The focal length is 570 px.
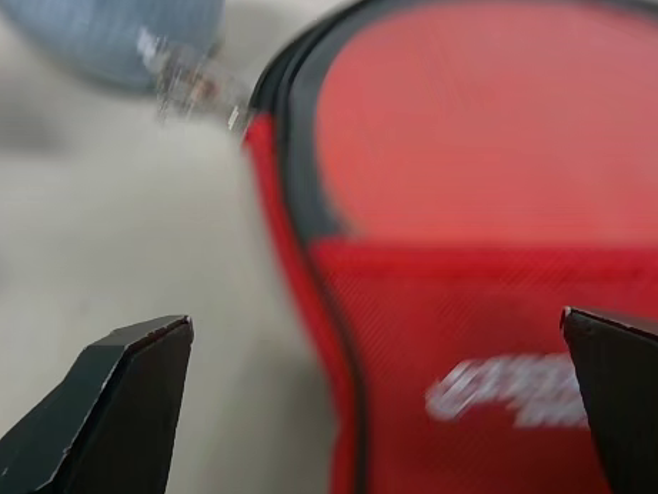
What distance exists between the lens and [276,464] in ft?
0.39

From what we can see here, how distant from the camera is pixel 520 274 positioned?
5.03 inches

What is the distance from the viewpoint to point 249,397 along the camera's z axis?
0.13m

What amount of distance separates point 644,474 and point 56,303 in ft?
0.43

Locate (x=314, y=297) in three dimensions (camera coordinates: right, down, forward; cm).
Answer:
(-0.3, 1.1, 12.5)

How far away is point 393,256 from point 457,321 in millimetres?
22

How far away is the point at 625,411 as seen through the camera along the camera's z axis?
83mm

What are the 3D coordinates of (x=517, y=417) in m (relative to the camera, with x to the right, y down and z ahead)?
(0.038, 0.034, 0.112)

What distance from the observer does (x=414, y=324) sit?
0.395ft

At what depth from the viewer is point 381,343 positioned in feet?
0.39

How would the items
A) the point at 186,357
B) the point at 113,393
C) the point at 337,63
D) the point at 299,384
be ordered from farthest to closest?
1. the point at 337,63
2. the point at 299,384
3. the point at 186,357
4. the point at 113,393

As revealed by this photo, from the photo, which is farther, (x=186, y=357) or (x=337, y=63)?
(x=337, y=63)

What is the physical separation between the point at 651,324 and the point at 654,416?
1.4cm

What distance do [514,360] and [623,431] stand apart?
0.102ft

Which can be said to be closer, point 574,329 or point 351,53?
point 574,329

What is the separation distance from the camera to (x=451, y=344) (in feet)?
0.38

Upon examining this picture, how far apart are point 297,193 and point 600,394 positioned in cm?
8.7

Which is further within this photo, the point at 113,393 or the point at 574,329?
the point at 574,329

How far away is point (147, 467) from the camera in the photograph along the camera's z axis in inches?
3.01

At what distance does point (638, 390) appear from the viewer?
8.0 centimetres

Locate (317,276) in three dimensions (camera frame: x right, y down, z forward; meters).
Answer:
(-0.003, 0.007, 0.128)

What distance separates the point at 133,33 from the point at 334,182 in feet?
0.25

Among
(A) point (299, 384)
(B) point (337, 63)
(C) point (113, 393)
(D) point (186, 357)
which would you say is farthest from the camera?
(B) point (337, 63)
